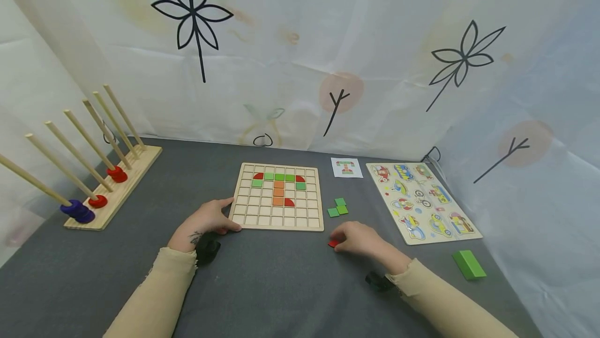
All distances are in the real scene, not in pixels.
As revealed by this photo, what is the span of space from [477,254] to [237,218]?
0.591 metres

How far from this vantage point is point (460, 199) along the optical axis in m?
0.654

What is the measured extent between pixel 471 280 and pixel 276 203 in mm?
479

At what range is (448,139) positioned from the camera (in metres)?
0.708

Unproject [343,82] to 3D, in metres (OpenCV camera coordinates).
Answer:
(0.101, -0.228, 0.526)

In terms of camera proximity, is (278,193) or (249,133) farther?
(249,133)

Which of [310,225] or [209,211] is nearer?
[209,211]

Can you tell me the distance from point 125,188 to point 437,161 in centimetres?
92.6

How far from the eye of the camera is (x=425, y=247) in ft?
1.727

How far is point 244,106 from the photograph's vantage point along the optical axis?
595 mm

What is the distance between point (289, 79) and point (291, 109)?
0.088 m

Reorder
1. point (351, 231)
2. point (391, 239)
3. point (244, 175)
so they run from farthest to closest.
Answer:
point (244, 175) → point (391, 239) → point (351, 231)

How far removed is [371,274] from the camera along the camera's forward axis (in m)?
0.421

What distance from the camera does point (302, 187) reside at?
605mm

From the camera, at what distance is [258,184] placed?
0.592m

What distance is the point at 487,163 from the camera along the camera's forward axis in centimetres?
57.8

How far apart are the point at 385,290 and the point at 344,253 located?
104 mm

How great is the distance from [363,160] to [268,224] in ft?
1.288

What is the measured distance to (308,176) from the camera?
636 mm

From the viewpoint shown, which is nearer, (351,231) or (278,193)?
(351,231)

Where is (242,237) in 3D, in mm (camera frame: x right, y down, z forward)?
(-131, 169, 485)

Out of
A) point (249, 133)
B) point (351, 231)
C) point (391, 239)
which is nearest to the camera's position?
point (351, 231)

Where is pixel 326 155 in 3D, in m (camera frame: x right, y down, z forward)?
(0.083, -0.045, 0.719)
